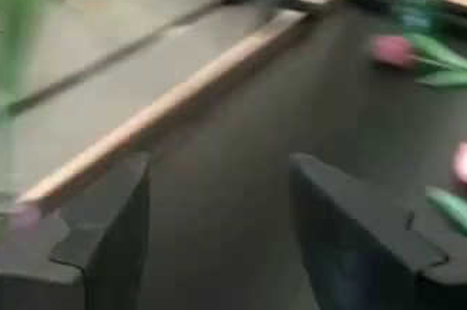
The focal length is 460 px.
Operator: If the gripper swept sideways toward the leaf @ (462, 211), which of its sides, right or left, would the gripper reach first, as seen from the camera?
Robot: left
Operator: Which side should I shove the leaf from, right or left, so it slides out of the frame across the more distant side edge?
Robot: right
